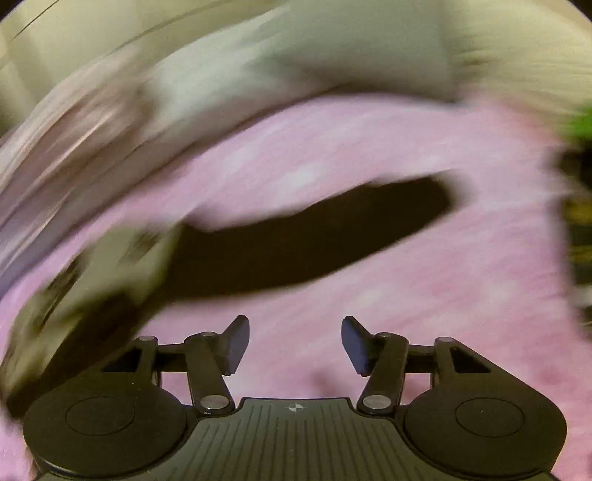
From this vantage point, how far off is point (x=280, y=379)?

Roughly 21.4 centimeters.

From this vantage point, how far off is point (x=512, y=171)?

Roughly 26.9 centimeters.

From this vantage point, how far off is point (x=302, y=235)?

Roughly 29.2 centimeters.

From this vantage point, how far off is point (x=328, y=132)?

Roughly 38.5 centimeters.

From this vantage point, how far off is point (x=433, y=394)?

Roughly 5.8 centimeters.

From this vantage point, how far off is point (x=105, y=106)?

Roughly 34.6 centimeters.

